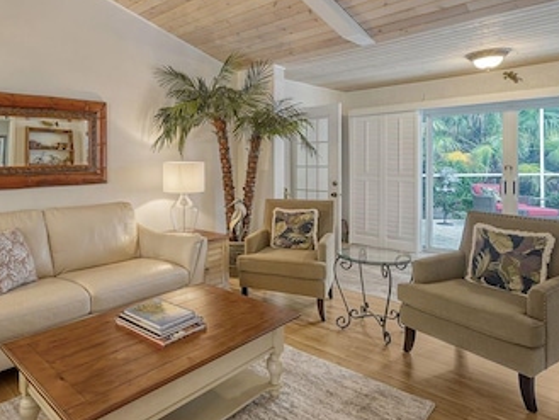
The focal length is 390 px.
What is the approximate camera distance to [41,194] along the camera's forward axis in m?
2.94

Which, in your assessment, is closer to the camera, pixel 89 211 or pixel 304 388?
pixel 304 388

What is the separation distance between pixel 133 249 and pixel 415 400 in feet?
7.50

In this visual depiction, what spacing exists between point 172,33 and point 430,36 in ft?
8.27

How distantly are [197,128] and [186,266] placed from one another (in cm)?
186

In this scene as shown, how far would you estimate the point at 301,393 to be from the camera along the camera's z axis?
232 centimetres

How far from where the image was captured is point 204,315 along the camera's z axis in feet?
6.95

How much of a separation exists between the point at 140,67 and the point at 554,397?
3.90 meters

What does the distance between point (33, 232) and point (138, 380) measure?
1.77 meters

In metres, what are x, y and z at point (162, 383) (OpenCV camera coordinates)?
(-0.47, 0.66, 1.49)

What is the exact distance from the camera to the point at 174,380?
1545mm

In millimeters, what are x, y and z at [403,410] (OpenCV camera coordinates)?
(589, 1016, 2268)

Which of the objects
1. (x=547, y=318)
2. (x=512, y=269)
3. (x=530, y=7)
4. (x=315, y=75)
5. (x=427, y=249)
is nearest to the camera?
(x=547, y=318)

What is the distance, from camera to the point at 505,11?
3.28 m

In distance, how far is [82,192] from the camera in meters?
3.24

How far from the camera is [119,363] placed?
159 cm

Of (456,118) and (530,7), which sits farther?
(456,118)

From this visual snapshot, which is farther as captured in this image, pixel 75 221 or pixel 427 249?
pixel 427 249

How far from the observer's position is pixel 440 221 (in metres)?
6.16

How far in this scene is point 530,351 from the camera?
2.31 m

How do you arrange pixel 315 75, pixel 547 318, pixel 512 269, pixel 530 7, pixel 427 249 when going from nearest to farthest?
pixel 547 318 → pixel 512 269 → pixel 530 7 → pixel 315 75 → pixel 427 249

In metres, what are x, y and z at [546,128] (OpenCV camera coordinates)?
(3.10, -1.03, 5.34)

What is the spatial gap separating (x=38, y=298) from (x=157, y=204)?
6.25 feet
